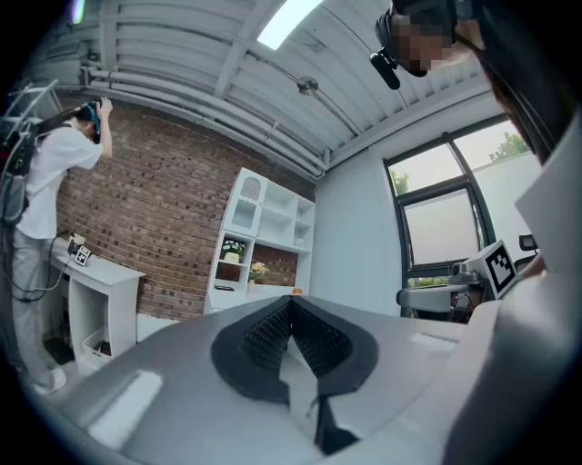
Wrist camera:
Which lies at the greater depth: the spot at [234, 168] or the spot at [325, 195]?
=> spot at [325, 195]
I need to know if the spot at [299, 180] is closer than 5 meters to the camera. Write 1 for yes and 0 for no.
=> 1
Is the spot at [241, 250] at less than 0.54 meters from the camera? Write 1 for yes and 0 for no.
=> 0
